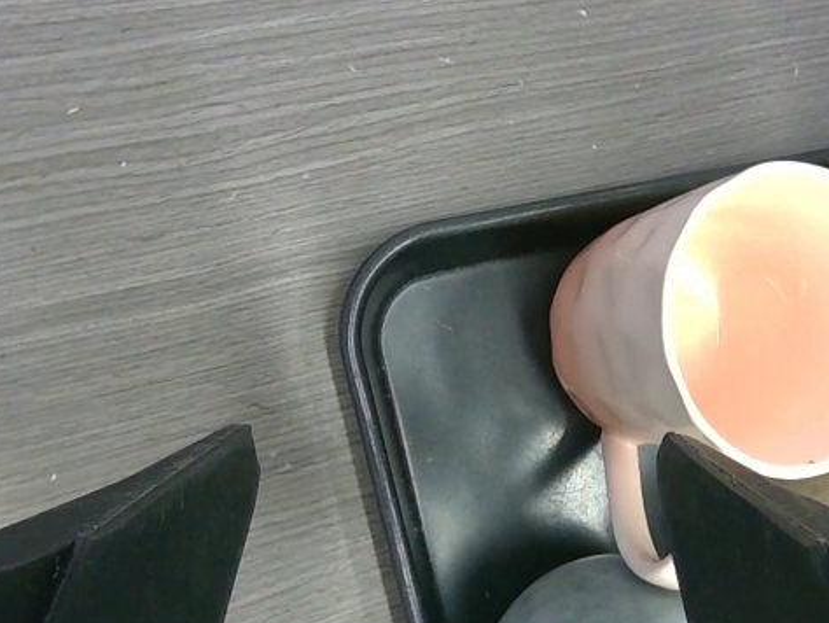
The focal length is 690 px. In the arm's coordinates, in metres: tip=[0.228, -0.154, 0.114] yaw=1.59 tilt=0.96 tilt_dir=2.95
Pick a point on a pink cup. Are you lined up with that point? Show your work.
Pink cup: pixel (738, 317)
Where the gripper would land if it went straight down: (388, 427)
Error right in the image ≈ 0.133 m
Error up in the image ≈ 0.041 m
Image right, in the arm's axes = (cos(yaw), sin(yaw)) = (cos(1.59), sin(1.59)) = (-0.019, 1.000)
Image up, in the arm's axes = (-sin(yaw), cos(yaw)) = (-1.000, -0.019)
Move = error right · image right + error up · image up = 0.133 · (-0.019, 1.000) + 0.041 · (-1.000, -0.019) = (-0.044, 0.132) m
Goal = tip + move = (0.228, -0.154) + (-0.044, 0.132) = (0.184, -0.022) m
Distance to move = √((-0.044)² + 0.132²) = 0.139 m
Lined up (within 0.02 m)? 0.139 ≥ 0.02, so no
